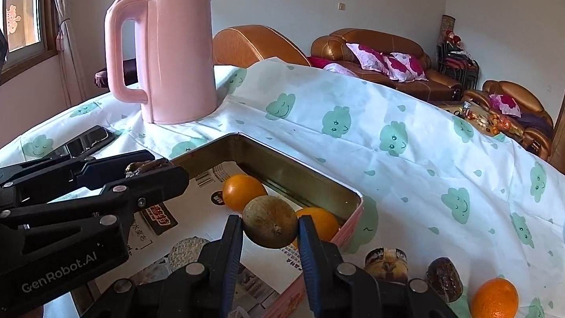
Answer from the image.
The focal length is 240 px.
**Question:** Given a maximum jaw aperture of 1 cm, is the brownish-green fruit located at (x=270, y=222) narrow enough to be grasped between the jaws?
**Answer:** no

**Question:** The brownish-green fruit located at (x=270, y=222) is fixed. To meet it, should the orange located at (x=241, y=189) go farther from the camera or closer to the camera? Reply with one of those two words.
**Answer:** closer

